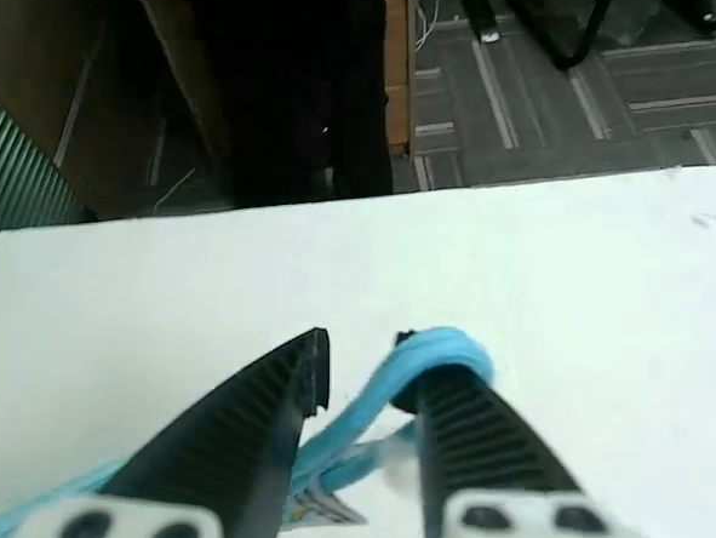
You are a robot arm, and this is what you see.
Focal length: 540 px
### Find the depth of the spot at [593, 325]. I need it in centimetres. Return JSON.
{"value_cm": 41.2}

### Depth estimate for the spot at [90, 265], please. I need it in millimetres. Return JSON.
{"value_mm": 482}

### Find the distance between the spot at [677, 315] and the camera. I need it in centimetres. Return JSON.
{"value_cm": 41.2}

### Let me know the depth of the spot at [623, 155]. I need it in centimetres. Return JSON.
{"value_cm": 157.2}

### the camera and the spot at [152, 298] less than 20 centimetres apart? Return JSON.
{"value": false}

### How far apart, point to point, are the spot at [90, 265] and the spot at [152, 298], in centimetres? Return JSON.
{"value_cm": 7.3}

